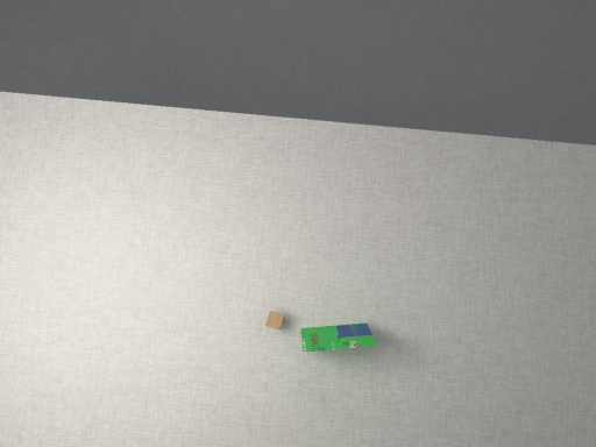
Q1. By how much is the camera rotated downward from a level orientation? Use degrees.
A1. 78

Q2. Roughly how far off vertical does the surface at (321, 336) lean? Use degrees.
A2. 22

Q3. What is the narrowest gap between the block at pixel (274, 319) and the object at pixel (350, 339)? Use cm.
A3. 3

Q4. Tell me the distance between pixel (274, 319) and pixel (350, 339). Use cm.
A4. 14

